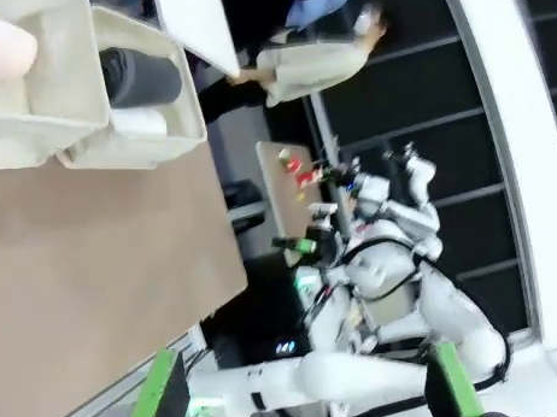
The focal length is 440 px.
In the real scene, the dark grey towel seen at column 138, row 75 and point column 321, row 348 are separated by 5.7 ft, point to point.
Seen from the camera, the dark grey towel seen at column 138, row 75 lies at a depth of 1.9 ft.
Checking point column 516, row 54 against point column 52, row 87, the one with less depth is point column 52, row 87.
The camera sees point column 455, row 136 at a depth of 12.9 ft.
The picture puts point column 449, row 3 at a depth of 12.4 ft.
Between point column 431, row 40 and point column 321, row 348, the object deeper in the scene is point column 431, row 40.
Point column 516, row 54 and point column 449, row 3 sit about 2.8 ft from each other.
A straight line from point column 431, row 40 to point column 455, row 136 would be 3.2 ft long.
